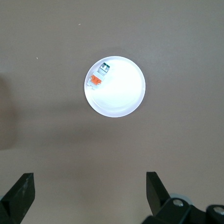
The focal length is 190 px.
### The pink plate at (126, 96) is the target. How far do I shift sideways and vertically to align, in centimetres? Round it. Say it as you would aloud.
Nine centimetres right, then four centimetres up

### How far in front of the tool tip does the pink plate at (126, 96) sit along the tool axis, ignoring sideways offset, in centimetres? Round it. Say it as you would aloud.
Forty-four centimetres

